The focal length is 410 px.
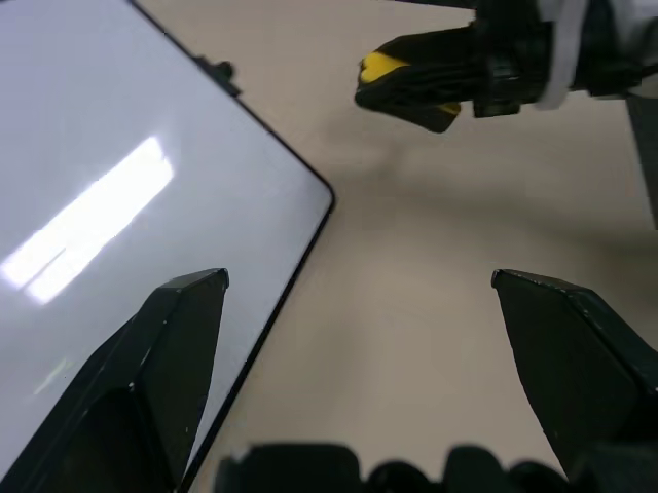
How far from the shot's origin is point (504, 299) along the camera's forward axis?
0.336ft

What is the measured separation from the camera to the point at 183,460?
72 millimetres

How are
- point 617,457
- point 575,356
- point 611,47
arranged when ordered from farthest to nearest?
1. point 611,47
2. point 575,356
3. point 617,457

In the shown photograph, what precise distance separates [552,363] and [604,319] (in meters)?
0.014

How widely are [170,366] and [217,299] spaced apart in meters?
0.032

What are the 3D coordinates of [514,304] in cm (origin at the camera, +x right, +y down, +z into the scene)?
(4.4, 1.4, 9.7)

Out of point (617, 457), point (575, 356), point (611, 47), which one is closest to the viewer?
point (617, 457)

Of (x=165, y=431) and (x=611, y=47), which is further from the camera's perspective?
(x=611, y=47)

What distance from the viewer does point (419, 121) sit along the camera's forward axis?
0.244 m

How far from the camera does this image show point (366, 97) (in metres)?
0.233

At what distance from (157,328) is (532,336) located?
0.075 metres

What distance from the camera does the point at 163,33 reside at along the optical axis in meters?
0.221

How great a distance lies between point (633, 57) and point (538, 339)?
166 mm

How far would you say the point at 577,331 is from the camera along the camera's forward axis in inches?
2.82

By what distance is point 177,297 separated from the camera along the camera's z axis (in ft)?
0.242

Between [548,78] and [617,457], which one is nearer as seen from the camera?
[617,457]

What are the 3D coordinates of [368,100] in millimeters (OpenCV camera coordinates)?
(23, -84, 233)

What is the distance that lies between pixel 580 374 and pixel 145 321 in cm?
7.6

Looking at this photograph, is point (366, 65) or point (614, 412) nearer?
point (614, 412)

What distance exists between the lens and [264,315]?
234mm

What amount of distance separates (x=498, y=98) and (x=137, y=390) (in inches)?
8.08

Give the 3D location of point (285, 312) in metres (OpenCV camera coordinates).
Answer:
(-0.027, 0.041, 0.249)

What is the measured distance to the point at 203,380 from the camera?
8.5cm
